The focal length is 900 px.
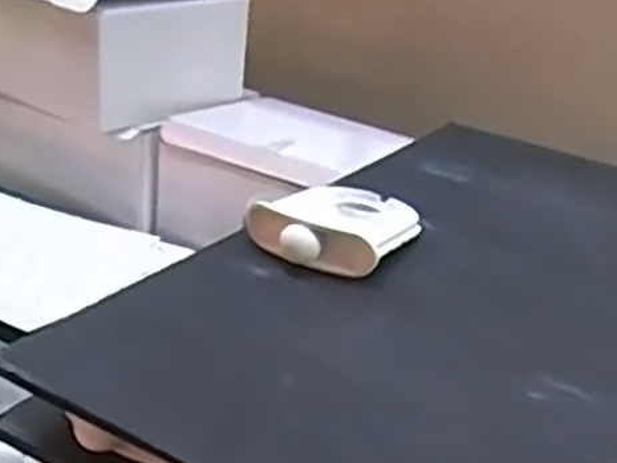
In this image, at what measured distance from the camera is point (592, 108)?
140.5 cm

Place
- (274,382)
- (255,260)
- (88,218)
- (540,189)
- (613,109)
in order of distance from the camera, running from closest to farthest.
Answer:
(274,382), (255,260), (540,189), (88,218), (613,109)

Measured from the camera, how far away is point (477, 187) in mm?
462

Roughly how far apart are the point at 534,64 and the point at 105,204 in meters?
0.840

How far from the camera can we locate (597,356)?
0.317 metres

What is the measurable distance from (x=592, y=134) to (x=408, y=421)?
1.213 metres

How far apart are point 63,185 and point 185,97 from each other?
0.621 feet

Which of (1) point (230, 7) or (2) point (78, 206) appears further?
(2) point (78, 206)

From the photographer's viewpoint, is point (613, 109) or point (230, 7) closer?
point (230, 7)

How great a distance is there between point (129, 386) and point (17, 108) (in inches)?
28.66

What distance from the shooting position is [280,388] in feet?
0.923

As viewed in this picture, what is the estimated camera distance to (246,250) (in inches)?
14.66

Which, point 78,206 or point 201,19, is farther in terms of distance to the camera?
point 78,206

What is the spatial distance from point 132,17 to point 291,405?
57.1 centimetres

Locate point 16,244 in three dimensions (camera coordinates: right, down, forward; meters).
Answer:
(-0.266, 0.012, 0.828)

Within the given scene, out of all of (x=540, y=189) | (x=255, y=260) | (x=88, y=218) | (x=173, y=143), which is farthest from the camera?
(x=88, y=218)

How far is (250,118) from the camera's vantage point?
0.912m

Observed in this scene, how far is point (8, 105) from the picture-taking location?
0.940 meters

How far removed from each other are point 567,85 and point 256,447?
1291 mm

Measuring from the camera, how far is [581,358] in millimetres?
315

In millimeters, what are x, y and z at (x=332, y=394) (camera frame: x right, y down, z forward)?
(7, 51, 279)

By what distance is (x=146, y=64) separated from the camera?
80.7 cm

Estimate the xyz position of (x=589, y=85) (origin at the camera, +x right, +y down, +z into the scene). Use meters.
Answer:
(0.450, -0.233, 1.421)
